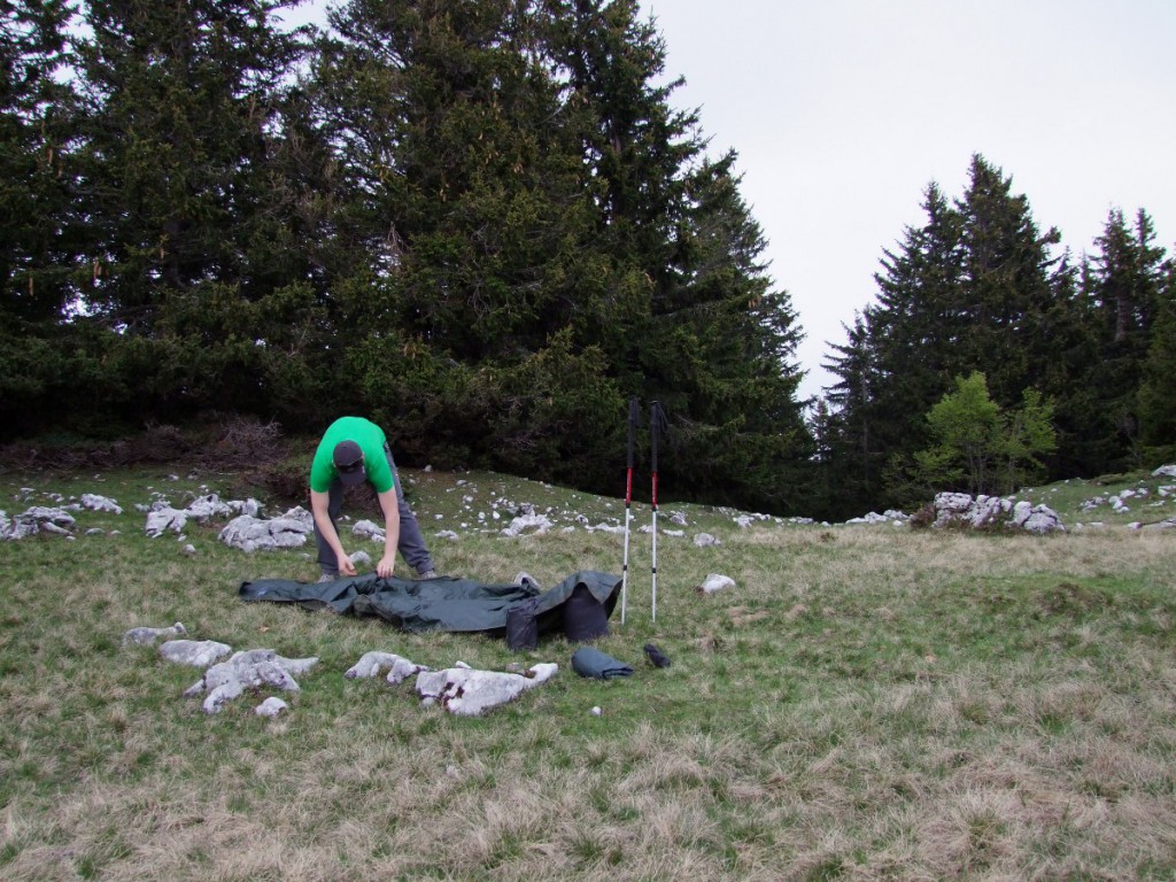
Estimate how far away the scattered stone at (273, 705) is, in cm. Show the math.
Opposite edges: (254, 707), (288, 707)
True span ≈ 19.5 cm
Apparent span = 288 − 254 = 34 px
Focal length ≈ 740 px
Distance from the camera = focal length × true span ÷ apparent span = 740 × 19.5 ÷ 34 = 424.4 cm
